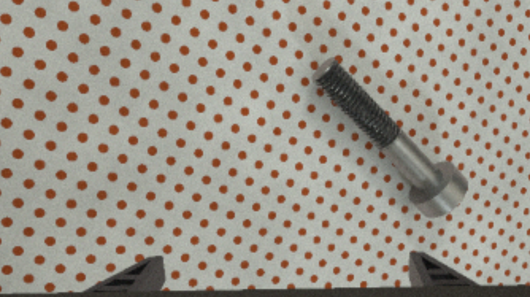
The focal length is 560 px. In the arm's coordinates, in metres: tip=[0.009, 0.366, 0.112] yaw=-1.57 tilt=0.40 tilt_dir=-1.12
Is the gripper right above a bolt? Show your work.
Bolt: at (429, 180)
Spot straight below the gripper: (201, 191)
Gap right in the image: about 0.115 m
Gap up in the image: about 0.000 m
Image right, in the arm's axes = (cos(yaw), sin(yaw)) = (cos(-1.57), sin(-1.57)) = (0.001, -1.000)
Image up, in the arm's axes = (-sin(yaw), cos(yaw)) = (1.000, 0.001)
Move = gap right * image right + gap up * image up = 0.115 * (0.001, -1.000) + 0.000 * (1.000, 0.001) = (0.000, -0.115) m
New position = tip + move = (0.009, 0.366) + (0.000, -0.115) = (0.009, 0.251) m
Length of the move = sqrt(0.000^2 + (-0.115)^2) = 0.115 m
Lined up (within 0.02 m)? 0.115 >= 0.02, so no
